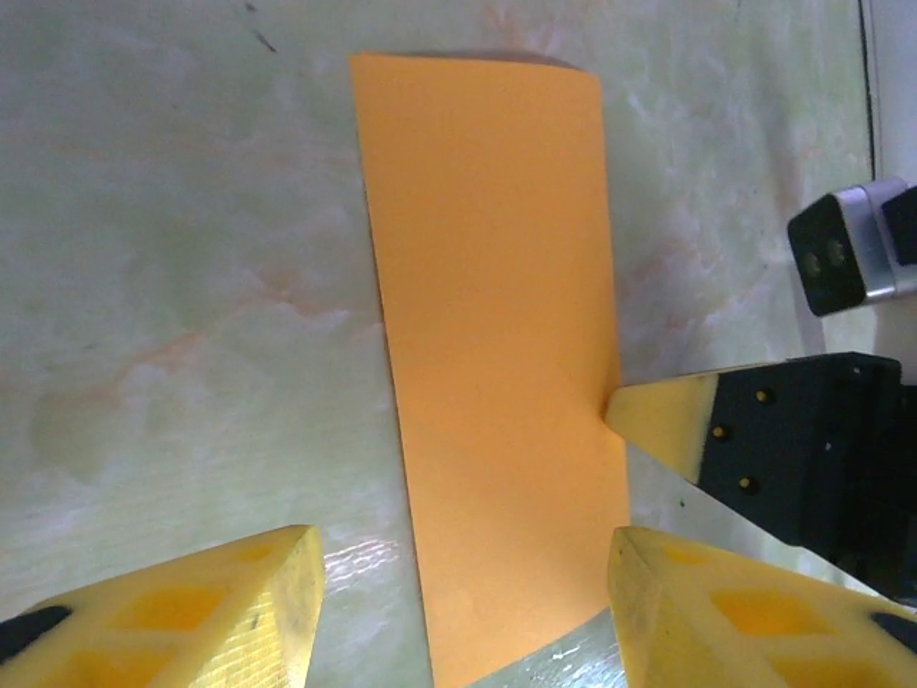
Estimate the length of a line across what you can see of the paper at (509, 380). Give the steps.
True size ~ 20.8 cm
Edges: (472, 59), (541, 647)
Size in pixels = sqrt((541 - 472)**2 + (647 - 59)**2) = 592 px
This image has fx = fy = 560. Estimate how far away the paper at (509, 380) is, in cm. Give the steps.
Depth = focal length * true size / size in pixels = 560 * 20.8 / 592 = 19.7 cm
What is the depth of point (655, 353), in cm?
24.6
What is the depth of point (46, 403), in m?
0.115
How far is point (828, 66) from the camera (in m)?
0.344
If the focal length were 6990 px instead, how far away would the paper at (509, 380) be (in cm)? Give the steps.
Depth = focal length * true size / size in pixels = 6990 * 20.8 / 592 = 245.6 cm
